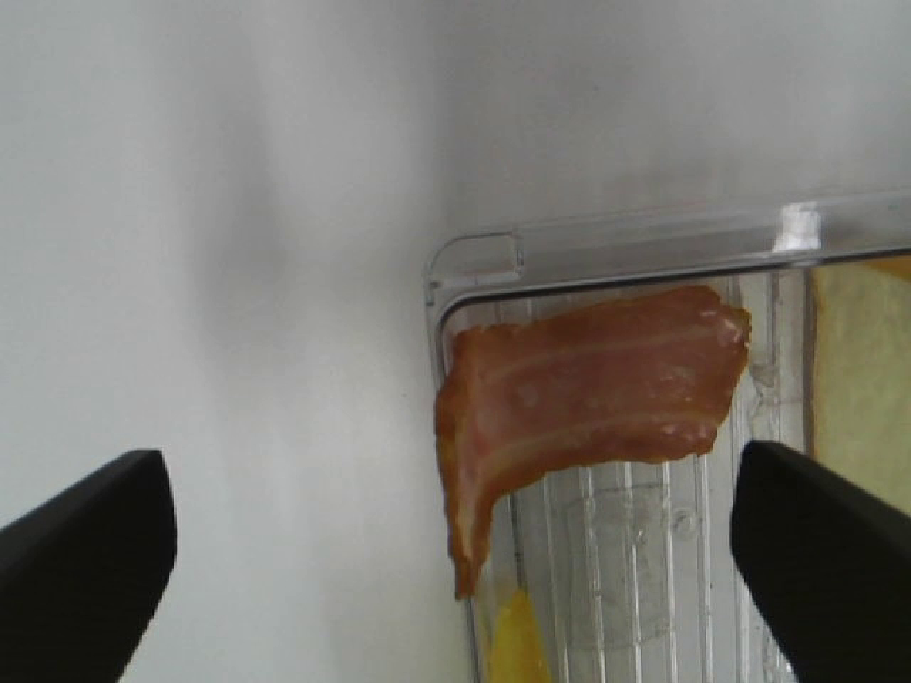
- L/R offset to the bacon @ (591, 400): right by 4 centimetres
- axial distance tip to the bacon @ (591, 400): 7 centimetres
